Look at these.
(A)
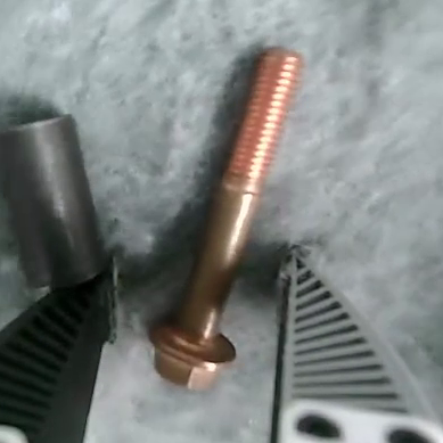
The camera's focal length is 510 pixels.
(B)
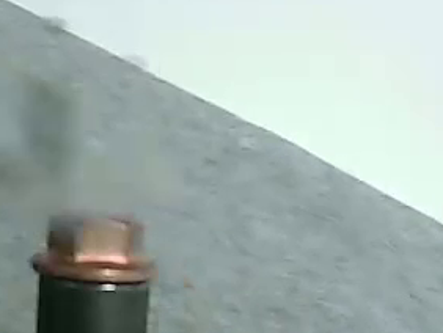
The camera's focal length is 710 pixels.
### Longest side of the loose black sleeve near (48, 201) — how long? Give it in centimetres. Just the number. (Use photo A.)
3.5

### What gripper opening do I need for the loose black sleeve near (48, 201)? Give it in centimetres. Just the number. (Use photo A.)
1.8

